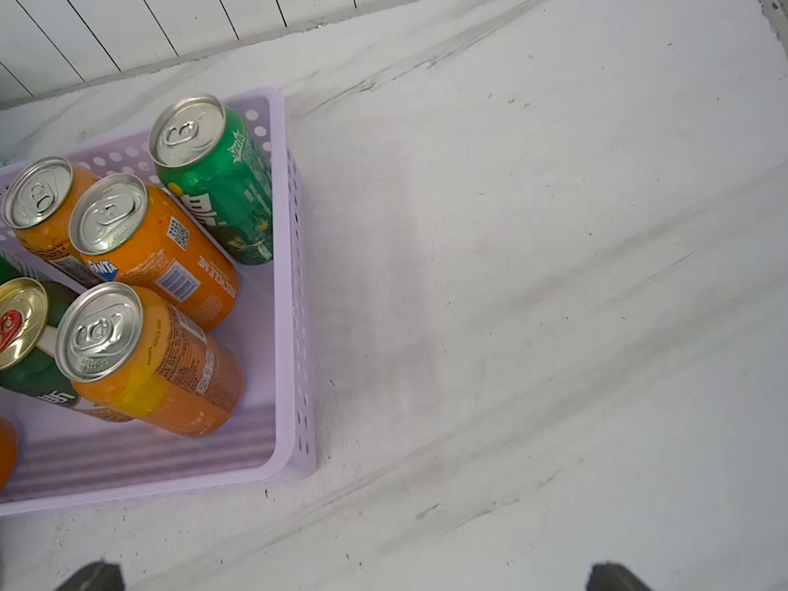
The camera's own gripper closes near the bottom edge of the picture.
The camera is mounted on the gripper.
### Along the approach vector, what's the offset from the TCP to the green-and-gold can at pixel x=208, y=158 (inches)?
About 9.4 in.

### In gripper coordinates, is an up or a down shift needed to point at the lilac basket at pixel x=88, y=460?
Down.

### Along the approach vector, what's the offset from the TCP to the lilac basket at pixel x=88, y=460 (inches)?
About 8.5 in.

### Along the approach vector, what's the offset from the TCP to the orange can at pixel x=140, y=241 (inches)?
About 8.3 in.

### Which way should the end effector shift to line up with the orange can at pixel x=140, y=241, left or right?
Left.

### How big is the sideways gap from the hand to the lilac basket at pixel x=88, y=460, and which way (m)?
Left 0.204 m.

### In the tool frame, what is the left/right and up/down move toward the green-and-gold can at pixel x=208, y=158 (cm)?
Left 9.2 cm / up 3.6 cm.

